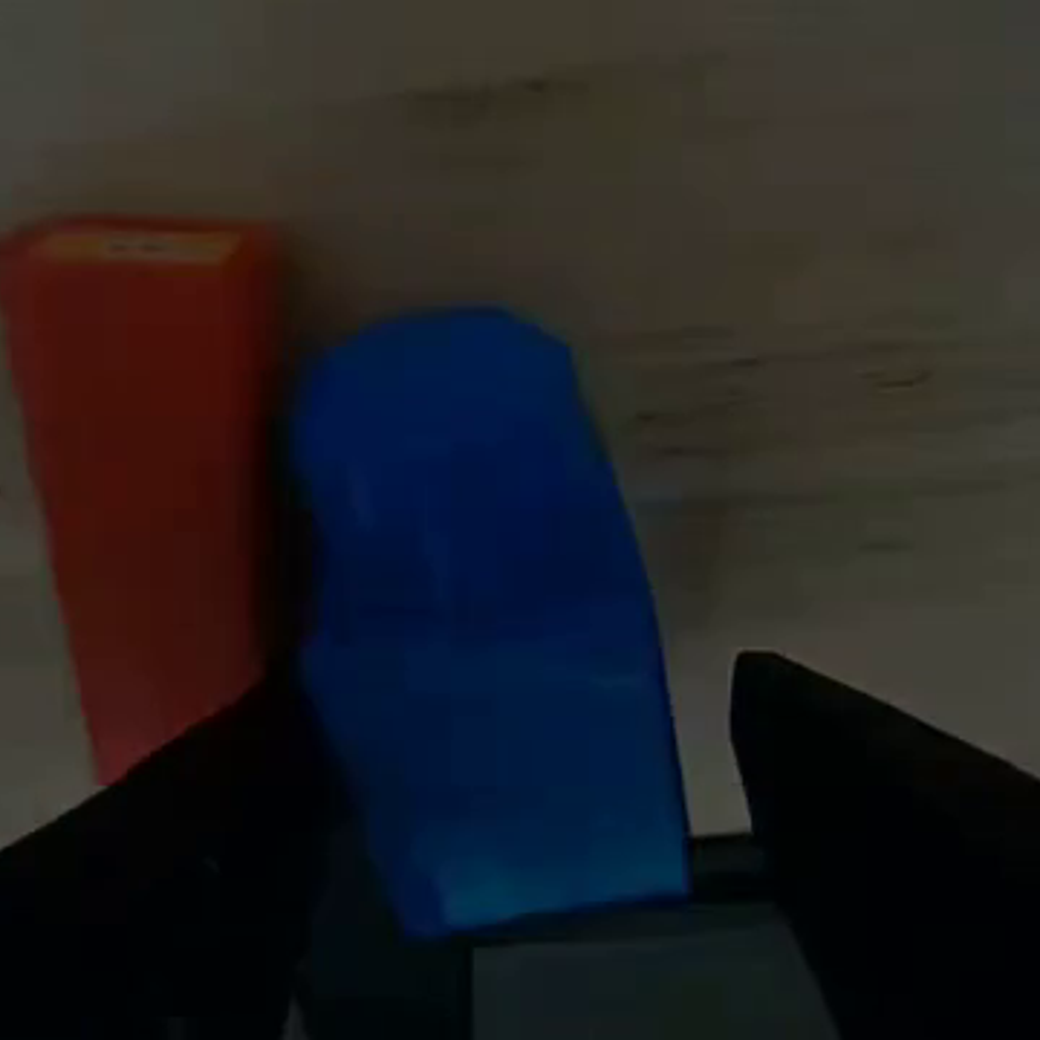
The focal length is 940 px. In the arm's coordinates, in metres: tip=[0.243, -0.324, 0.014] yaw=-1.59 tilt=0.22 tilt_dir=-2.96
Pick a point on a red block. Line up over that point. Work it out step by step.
Red block: at (131, 475)
Spot straight below the gripper: (544, 692)
Error right in the image ≈ -0.043 m
Error up in the image ≈ 0.029 m
Image right, in the arm's axes = (cos(yaw), sin(yaw)) = (cos(-1.59), sin(-1.59)) = (-0.019, -1.000)
Image up, in the arm's axes = (-sin(yaw), cos(yaw)) = (1.000, -0.019)
Move = error right × image right + error up × image up = -0.043 × (-0.019, -1.000) + 0.029 × (1.000, -0.019) = (0.030, 0.042) m
Goal = tip + move = (0.243, -0.324) + (0.030, 0.042) = (0.273, -0.282) m
Distance to move = √(0.030² + 0.042²) = 0.052 m
Lined up to begin with (within 0.02 m)? 0.052 ≥ 0.02, so no
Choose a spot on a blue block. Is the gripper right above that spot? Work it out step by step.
Blue block: at (489, 625)
Spot straight below the gripper: (544, 692)
Error right in the image ≈ -0.007 m
Error up in the image ≈ 0.023 m
Image right, in the arm's axes = (cos(yaw), sin(yaw)) = (cos(-1.59), sin(-1.59)) = (-0.019, -1.000)
Image up, in the arm's axes = (-sin(yaw), cos(yaw)) = (1.000, -0.019)
Move = error right × image right + error up × image up = -0.007 × (-0.019, -1.000) + 0.023 × (1.000, -0.019) = (0.023, 0.007) m
Goal = tip + move = (0.243, -0.324) + (0.023, 0.007) = (0.266, -0.317) m
Distance to move = √(0.023² + 0.007²) = 0.024 m
Lined up (within 0.02 m)? 0.024 ≥ 0.02, so no
